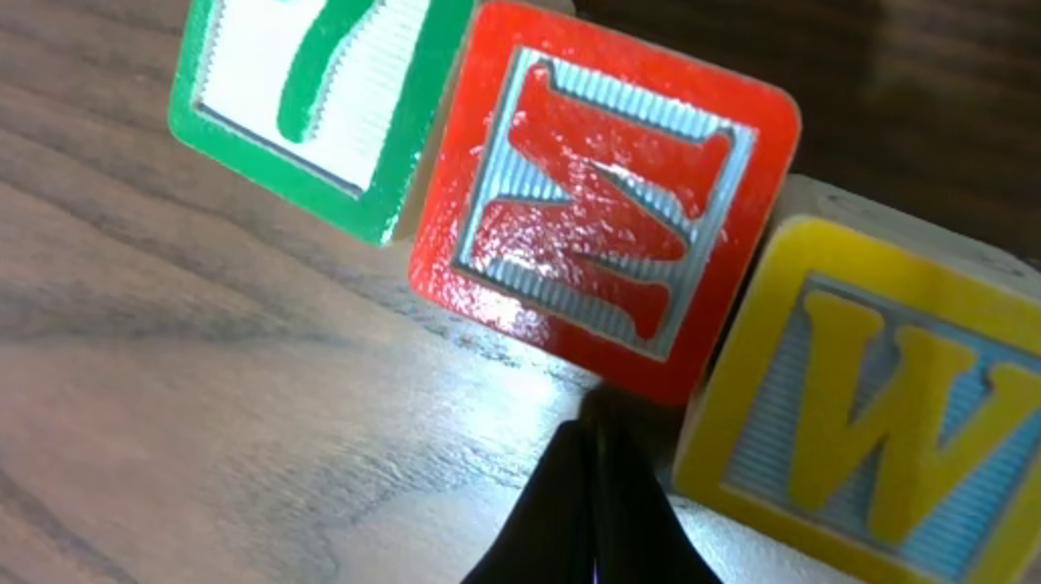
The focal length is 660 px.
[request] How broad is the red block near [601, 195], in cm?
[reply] 3.0cm
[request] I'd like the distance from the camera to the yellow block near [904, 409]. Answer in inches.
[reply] 2.2in
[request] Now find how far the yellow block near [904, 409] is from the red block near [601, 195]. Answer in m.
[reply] 0.032m
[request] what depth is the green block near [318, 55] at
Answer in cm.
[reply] 6.3cm
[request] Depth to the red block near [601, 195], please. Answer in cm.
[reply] 5.9cm
